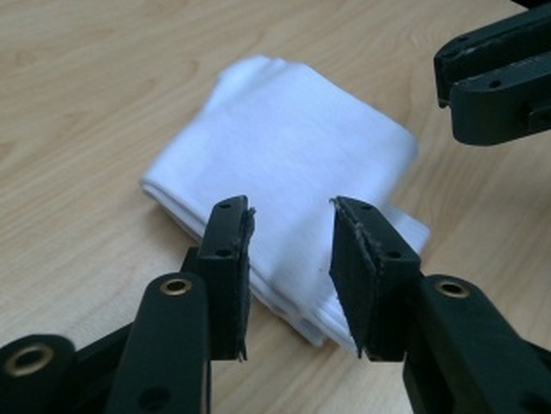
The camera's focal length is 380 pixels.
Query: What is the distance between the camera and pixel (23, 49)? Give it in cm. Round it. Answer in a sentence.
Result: From the lens, pixel (23, 49) is about 21 cm away.
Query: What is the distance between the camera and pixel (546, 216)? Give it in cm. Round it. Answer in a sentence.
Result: From the lens, pixel (546, 216) is about 21 cm away.
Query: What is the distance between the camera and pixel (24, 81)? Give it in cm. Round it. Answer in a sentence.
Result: From the lens, pixel (24, 81) is about 20 cm away.
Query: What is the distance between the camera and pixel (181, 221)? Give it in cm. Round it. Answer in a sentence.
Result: From the lens, pixel (181, 221) is about 14 cm away.
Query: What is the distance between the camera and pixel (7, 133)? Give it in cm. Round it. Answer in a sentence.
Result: From the lens, pixel (7, 133) is about 17 cm away.
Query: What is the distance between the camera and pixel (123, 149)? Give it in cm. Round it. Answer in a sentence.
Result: From the lens, pixel (123, 149) is about 18 cm away.
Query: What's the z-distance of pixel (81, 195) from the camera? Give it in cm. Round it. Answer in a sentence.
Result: Pixel (81, 195) is at a depth of 16 cm.
